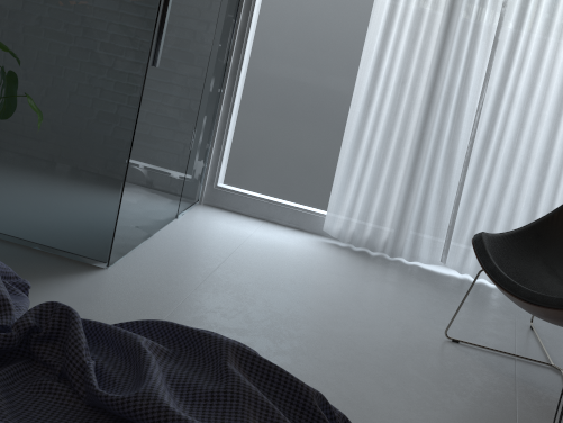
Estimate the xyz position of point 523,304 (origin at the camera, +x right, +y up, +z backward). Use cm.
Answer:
(89, -34, -368)

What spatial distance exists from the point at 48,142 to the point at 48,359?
2149mm

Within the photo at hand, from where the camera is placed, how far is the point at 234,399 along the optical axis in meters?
1.88

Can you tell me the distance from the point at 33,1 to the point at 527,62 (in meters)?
2.28

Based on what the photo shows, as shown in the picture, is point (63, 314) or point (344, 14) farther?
point (344, 14)

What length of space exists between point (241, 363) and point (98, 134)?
7.04 ft

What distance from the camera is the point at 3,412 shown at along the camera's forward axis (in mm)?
1818

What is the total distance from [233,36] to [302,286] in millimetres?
1375

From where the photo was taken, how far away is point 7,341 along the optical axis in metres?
1.94

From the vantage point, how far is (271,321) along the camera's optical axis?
12.8 ft

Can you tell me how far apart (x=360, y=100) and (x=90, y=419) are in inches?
127

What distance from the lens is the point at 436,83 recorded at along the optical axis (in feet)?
15.4

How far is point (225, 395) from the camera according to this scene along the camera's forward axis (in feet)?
6.18

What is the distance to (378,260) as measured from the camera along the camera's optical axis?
16.1 feet

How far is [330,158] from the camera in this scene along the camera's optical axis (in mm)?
5048

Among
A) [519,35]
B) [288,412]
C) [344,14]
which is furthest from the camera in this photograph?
[344,14]

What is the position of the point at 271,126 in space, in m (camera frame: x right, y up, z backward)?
(-0.05, 0.43, -5.08)

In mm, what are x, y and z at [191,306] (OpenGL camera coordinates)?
(-338, -353, -3871)

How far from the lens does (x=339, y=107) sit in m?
4.98

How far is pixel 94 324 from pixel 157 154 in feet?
7.39

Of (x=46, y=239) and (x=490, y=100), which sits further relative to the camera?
(x=490, y=100)

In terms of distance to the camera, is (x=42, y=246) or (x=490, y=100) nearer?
(x=42, y=246)

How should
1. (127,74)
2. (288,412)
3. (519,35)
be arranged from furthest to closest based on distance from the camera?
(519,35)
(127,74)
(288,412)
